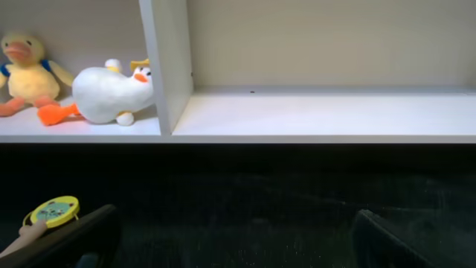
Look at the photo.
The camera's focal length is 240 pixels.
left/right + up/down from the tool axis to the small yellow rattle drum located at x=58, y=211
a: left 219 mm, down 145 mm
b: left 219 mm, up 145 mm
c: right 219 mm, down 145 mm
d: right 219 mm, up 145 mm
a
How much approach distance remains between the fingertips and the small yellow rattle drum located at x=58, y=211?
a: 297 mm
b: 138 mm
b
